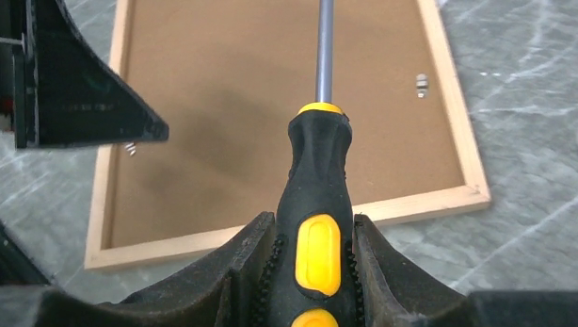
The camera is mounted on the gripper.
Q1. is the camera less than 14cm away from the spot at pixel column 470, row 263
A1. Nope

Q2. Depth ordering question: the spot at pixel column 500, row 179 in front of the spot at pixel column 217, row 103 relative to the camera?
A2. Yep

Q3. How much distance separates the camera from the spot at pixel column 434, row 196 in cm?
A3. 29cm

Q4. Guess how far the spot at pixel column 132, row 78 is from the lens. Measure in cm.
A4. 45cm

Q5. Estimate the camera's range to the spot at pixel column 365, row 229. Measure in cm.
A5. 12cm

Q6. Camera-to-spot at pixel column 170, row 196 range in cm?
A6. 38cm

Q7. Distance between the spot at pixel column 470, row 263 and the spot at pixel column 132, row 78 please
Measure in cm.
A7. 37cm

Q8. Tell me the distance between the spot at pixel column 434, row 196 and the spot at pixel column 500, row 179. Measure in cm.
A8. 6cm

